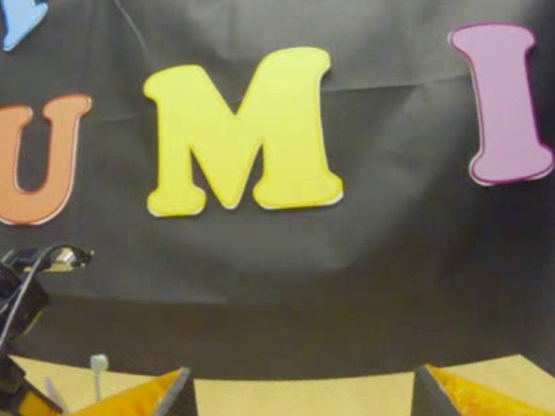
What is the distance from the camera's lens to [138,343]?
2.577 ft

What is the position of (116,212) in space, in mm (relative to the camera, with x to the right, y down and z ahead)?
(-310, 12, 803)

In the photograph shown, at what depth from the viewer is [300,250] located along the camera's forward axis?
28.26 inches

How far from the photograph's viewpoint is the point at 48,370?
31.24 inches

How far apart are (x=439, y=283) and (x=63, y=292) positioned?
2.344 ft

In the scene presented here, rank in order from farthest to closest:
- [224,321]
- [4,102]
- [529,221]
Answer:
[4,102], [224,321], [529,221]

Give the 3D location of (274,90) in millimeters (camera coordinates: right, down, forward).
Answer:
(-6, -231, 739)

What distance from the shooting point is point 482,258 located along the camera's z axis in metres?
0.659

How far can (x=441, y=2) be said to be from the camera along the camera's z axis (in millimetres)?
677

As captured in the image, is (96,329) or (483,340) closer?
(483,340)

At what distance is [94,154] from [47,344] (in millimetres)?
482

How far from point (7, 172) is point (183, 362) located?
0.613 metres

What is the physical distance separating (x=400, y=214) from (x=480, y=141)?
0.616ft

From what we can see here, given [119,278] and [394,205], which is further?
[119,278]

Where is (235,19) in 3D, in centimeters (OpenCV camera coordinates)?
(-8.8, -41.6, 78.4)

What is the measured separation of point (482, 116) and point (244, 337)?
1.929ft

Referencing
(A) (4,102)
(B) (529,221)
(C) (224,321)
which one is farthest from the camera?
(A) (4,102)

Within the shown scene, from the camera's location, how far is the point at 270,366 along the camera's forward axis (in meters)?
0.752

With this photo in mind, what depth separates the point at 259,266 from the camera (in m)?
0.733

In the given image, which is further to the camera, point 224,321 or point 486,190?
point 224,321

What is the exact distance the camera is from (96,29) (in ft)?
2.838

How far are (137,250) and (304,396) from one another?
419 mm

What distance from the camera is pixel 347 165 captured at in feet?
2.295
